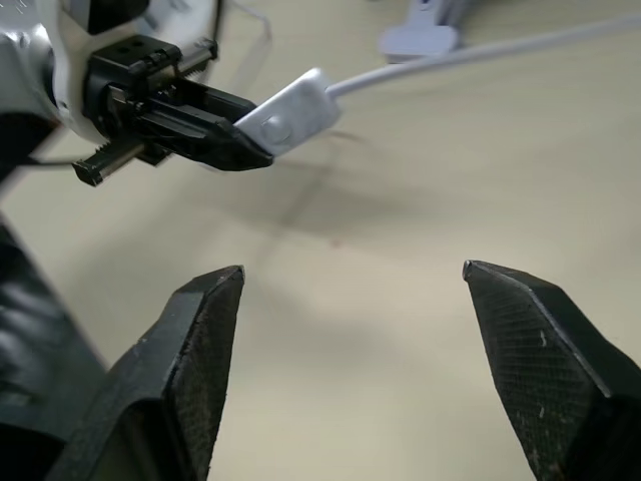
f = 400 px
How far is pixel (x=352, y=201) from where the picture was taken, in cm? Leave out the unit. 27
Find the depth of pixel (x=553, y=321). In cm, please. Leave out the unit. 7
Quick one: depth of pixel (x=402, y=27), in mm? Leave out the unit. 319
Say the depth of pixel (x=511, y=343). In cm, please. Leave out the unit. 8
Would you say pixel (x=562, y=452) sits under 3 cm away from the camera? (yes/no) No.
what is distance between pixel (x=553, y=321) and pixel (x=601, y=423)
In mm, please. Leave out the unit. 16
